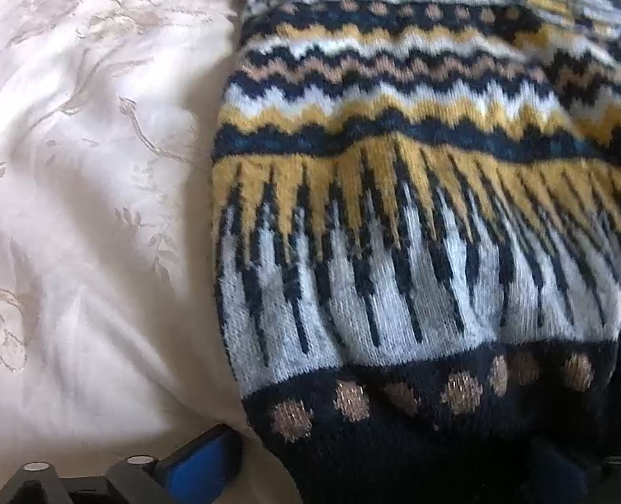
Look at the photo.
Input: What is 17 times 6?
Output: 17 times 6 is 102.
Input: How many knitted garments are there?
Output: Just one.
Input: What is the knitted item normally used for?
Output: It is normally worn as clothing to keep warm.
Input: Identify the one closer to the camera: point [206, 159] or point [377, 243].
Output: Point [377, 243].
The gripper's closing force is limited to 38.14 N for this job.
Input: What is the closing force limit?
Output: The closing force limit is 38.14 N.
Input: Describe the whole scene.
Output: A knitted garment with zigzags, spiky bands and dots in navy, mustard, pale grey and bronze lies on a cream fabric. The fabric has a faint leafy, floral design and some soft folds. Parts of a dark gripper with blue areas show at the bottom corners.
